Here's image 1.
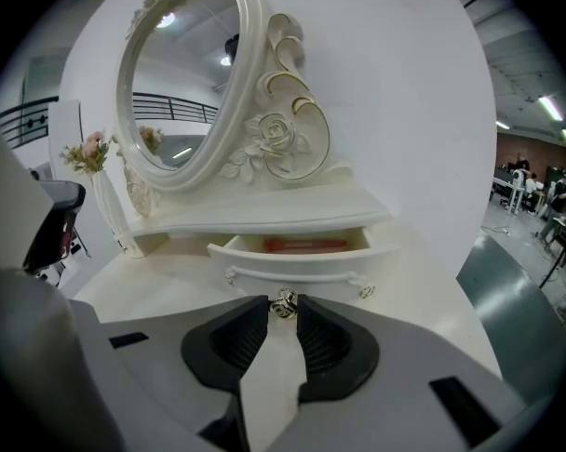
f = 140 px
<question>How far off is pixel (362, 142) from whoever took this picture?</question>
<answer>20.9 cm</answer>
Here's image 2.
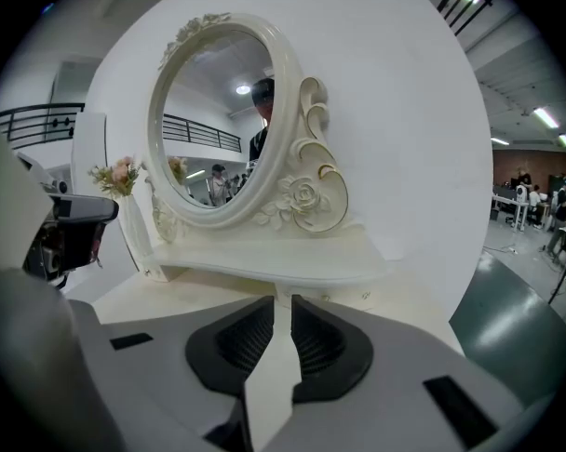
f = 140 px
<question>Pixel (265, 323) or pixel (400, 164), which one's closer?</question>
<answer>pixel (265, 323)</answer>
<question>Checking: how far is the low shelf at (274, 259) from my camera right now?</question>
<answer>25.1 cm</answer>
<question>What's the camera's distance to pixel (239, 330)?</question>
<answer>6.7 cm</answer>
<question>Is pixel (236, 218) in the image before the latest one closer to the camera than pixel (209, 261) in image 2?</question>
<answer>yes</answer>
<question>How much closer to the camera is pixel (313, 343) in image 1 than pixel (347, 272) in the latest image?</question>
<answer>9.9 cm</answer>
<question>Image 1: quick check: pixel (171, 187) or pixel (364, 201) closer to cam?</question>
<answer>pixel (364, 201)</answer>
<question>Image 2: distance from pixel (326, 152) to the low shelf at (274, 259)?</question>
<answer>21.7 cm</answer>
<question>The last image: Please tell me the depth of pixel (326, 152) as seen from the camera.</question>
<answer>23.2 cm</answer>
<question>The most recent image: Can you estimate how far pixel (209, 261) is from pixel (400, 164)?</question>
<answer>45.3 cm</answer>
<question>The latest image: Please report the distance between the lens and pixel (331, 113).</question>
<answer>23.4 cm</answer>
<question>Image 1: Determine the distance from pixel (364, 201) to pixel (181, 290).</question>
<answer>31.0 cm</answer>
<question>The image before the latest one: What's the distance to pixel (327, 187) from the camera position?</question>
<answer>22.6 cm</answer>
